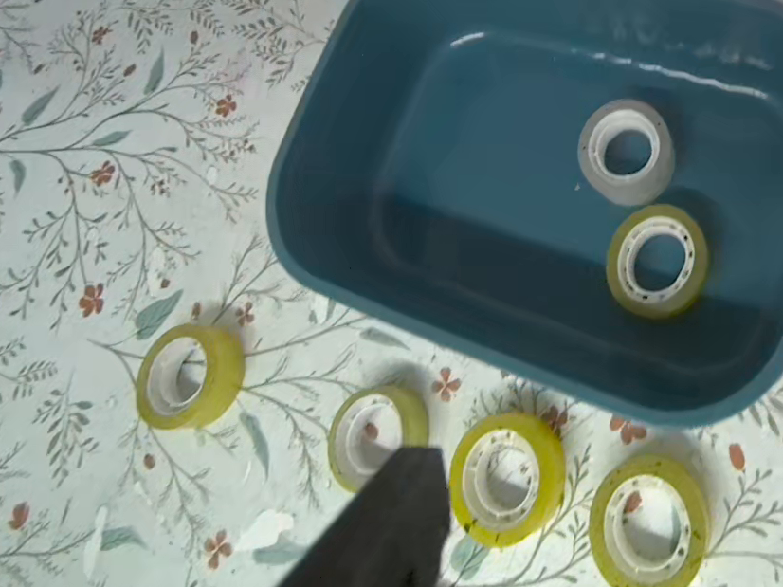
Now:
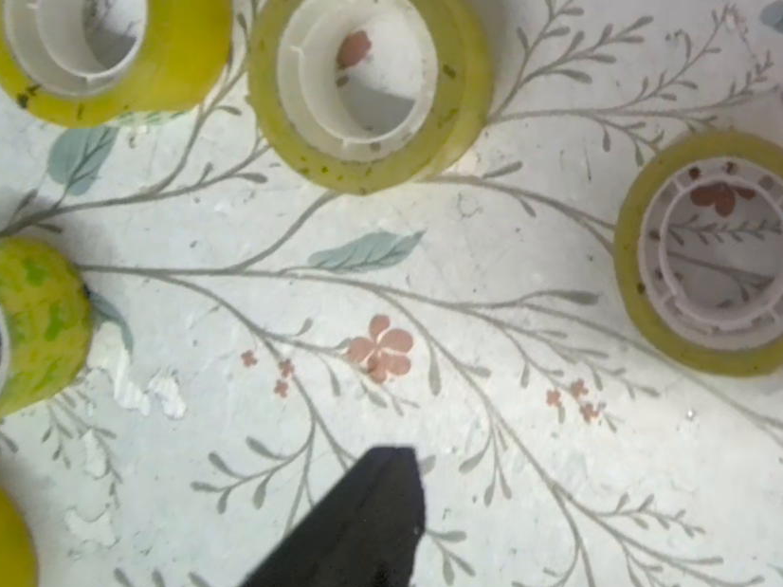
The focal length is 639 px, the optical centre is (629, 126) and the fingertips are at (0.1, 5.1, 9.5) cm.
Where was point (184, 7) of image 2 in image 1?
[548, 475]
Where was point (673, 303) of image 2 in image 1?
out of view
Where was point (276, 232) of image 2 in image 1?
out of view
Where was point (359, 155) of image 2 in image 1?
[645, 579]
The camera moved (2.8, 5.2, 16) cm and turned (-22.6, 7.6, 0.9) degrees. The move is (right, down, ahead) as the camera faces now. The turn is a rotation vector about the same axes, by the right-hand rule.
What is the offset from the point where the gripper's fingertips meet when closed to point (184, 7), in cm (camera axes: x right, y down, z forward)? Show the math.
In image 1: (548, 475)
Lens distortion: small
With the camera's turn undone = (548, 475) rotated by (22.6, -7.6, -0.9) degrees = (477, 199)
Disparity in x = 477 - 184 = 293 px
Pixels from centre = 477 - 629 = -152 px
Depth = (focal length · move right - pixels from centre · move ahead) / disparity = (639 · 2.8 - (-152) · 16) / 293 = (1789.2 - (-2432)) / 293 = 4221.2 / 293 = 14.4 cm
Right of the camera ≈ -10.1 cm
Down from the camera ≈ -2.5 cm
Offset = (right, down, depth) - fingertips = (-10.1, -2.5, 14.4) - (0.1, 5.1, 9.5) = (-10.2, -7.6, 4.9) cm
If I closed now, would that point be between the fingertips? no
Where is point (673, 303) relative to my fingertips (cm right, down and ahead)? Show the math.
In image 1: out of view, so can't triangulate
Estimated depth ≈ 13.4 cm
Right of the camera ≈ 0.9 cm
Down from the camera ≈ 3.5 cm
Offset = (right, down, depth) - fingertips = (0.9, 3.5, 13.4) - (0.1, 5.1, 9.5) = (0.8, -1.6, 3.9) cm
If I closed now, would that point be between the fingertips? no
